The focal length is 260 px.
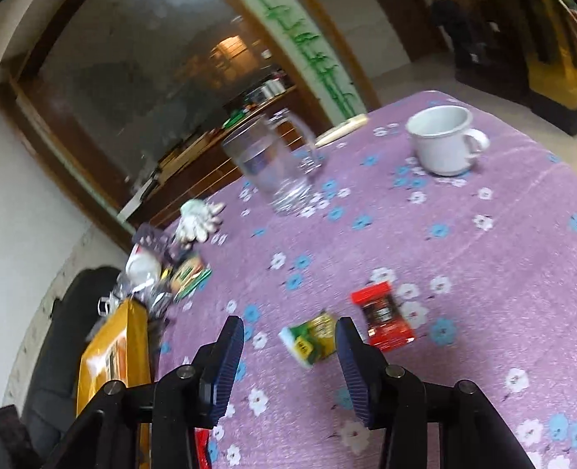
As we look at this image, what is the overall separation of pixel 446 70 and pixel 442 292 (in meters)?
3.685

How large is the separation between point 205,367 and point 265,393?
6.48 inches

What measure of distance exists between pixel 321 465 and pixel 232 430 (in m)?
0.099

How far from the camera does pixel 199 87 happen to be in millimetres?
1092

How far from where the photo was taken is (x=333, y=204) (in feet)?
1.172

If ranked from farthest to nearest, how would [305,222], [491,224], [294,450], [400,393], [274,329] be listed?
1. [305,222]
2. [274,329]
3. [491,224]
4. [294,450]
5. [400,393]

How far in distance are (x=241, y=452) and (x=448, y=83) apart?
10.739 ft

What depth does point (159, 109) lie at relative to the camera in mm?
1143

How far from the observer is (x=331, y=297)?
0.248 meters

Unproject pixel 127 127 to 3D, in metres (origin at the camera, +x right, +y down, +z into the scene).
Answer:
(-0.923, -0.641, 1.183)

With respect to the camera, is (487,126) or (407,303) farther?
(487,126)

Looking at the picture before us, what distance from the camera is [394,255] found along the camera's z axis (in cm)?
23.7

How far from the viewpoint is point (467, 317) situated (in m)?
0.153

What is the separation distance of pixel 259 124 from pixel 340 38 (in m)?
0.900

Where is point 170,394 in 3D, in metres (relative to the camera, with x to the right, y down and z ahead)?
(-0.035, 0.046, 0.059)

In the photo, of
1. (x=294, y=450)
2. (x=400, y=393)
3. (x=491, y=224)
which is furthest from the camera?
(x=491, y=224)

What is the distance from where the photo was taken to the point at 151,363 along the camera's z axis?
31.5cm

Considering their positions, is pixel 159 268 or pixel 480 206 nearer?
pixel 480 206

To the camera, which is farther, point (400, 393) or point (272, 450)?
point (272, 450)

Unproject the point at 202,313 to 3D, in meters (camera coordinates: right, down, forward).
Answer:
(-0.126, 0.113, 0.346)

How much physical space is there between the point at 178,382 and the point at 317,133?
1.158 m

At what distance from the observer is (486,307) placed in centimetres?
14.7

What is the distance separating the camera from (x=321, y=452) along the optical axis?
0.139 meters
